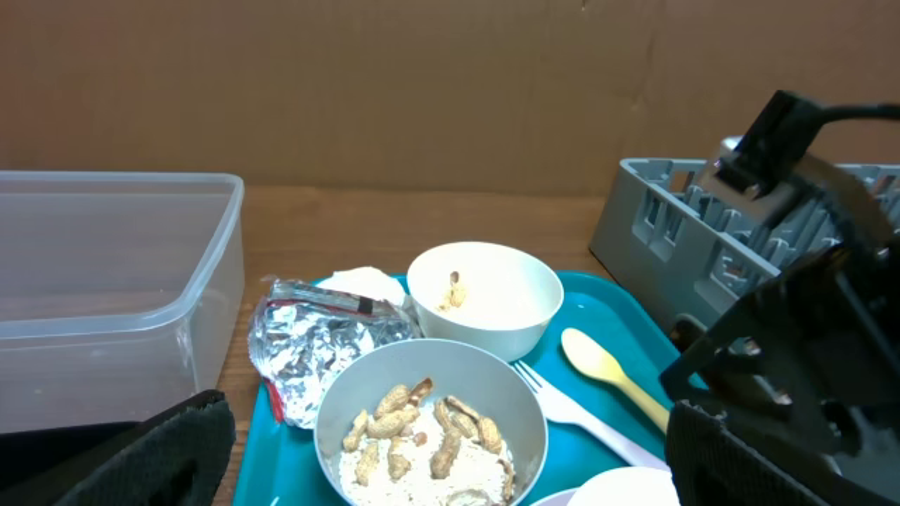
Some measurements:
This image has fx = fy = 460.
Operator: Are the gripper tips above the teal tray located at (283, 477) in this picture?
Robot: Yep
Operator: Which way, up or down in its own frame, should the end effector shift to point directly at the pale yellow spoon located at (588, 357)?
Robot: Down
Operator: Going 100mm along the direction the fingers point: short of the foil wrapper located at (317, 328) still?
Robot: Yep
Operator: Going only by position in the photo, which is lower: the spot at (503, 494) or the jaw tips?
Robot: The spot at (503, 494)
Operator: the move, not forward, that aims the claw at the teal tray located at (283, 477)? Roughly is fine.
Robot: Left: 92mm / down: 148mm
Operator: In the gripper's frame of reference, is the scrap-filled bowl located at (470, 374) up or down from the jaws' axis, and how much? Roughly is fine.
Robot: Down: 120mm
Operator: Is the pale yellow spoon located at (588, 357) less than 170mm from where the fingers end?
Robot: Nope
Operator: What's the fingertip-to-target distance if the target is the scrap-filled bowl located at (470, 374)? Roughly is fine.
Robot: Around 195mm
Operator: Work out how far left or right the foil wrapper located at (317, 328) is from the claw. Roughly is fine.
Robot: Left: 85mm
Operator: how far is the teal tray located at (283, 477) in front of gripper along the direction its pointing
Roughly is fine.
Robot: Around 100mm
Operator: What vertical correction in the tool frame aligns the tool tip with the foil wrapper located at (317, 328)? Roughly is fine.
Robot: Down: 98mm
